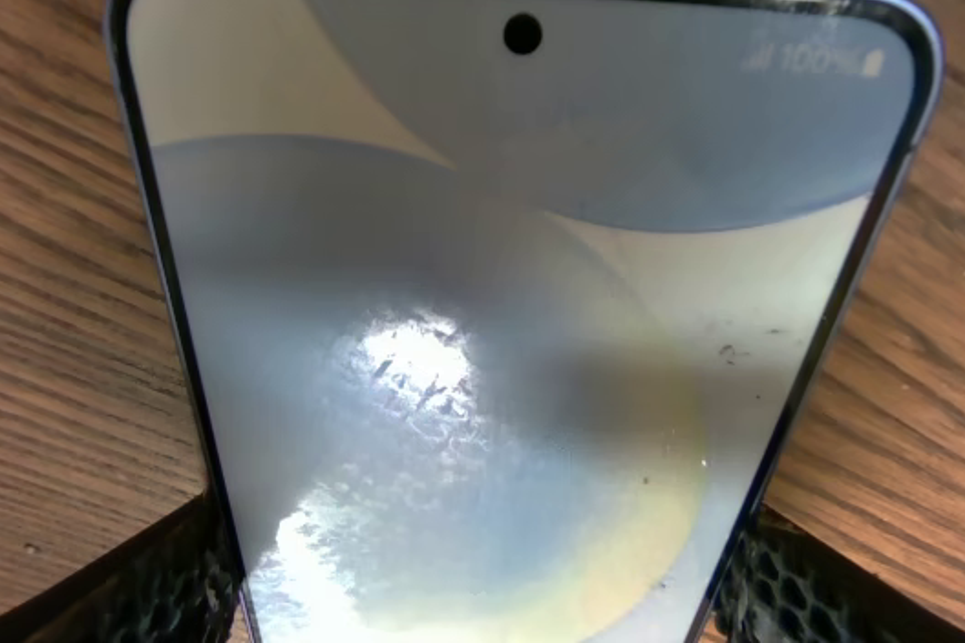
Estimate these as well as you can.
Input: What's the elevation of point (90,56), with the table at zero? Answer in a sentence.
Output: Measured up from the table, point (90,56) is at 0.0 cm.
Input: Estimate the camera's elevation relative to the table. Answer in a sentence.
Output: The camera is 6.8 cm above the table.
